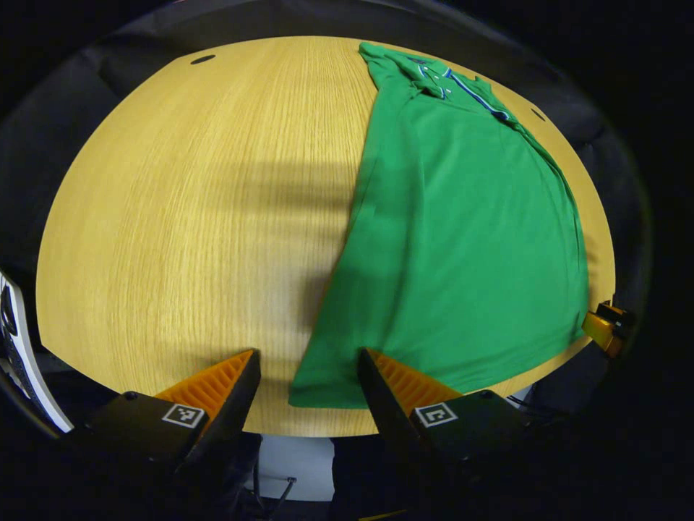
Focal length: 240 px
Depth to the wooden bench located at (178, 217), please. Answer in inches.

5.3

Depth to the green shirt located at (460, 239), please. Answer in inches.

6.6

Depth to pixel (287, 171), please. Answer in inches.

6.2

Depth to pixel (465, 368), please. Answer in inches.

5.6

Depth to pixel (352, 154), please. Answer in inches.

6.7

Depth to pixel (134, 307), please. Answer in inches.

4.5

